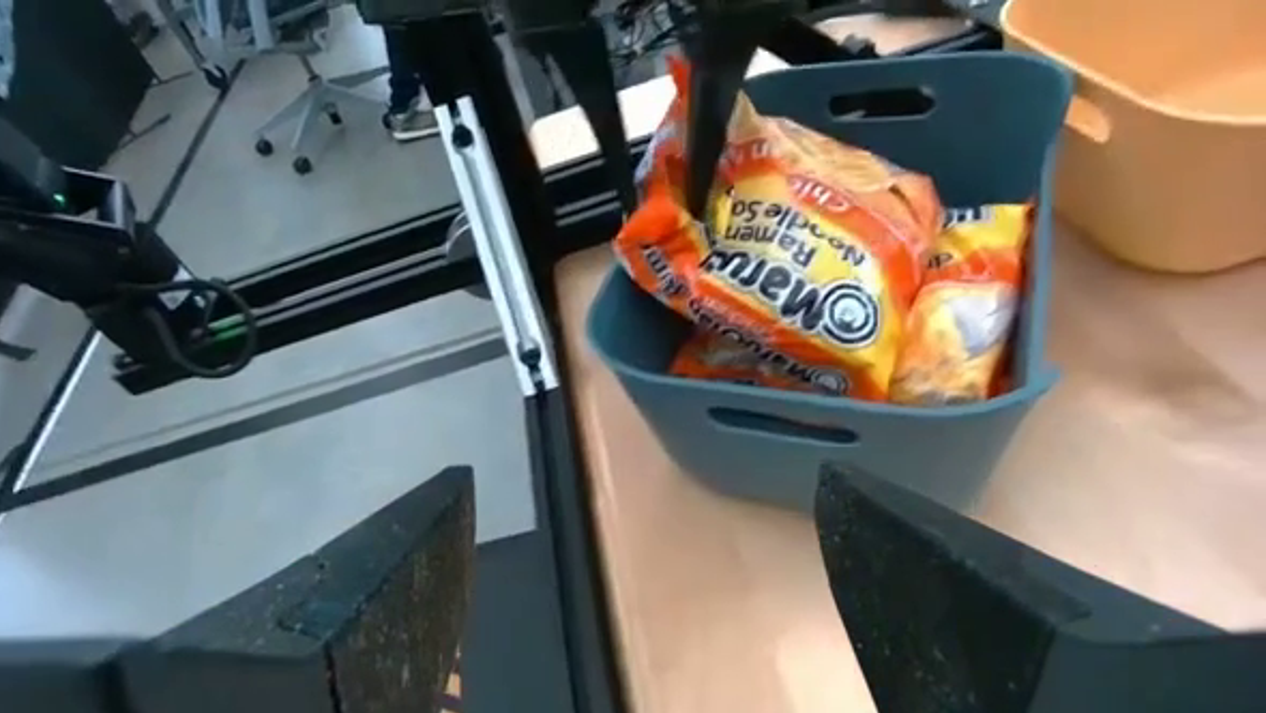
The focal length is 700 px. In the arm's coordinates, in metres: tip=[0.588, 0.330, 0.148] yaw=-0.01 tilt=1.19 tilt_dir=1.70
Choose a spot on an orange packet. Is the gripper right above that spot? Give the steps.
Orange packet: pixel (953, 355)
Where the gripper would land: below the image
Gap right in the image ≈ 0.092 m
Gap up in the image ≈ 0.121 m
Image right, in the arm's axes = (cos(yaw), sin(yaw)) = (cos(-0.01), sin(-0.01)) = (1.000, -0.010)
Image up, in the arm's axes = (-sin(yaw), cos(yaw)) = (0.010, 1.000)
Move = gap right * image right + gap up * image up = 0.092 * (1.000, -0.010) + 0.121 * (0.010, 1.000) = (0.093, 0.120) m
Target = tip + move = (0.588, 0.330) + (0.093, 0.120) = (0.681, 0.450) m
Distance to move = sqrt(0.093^2 + 0.120^2) = 0.152 m
Lined up (within 0.02 m)? 0.152 >= 0.02, so no
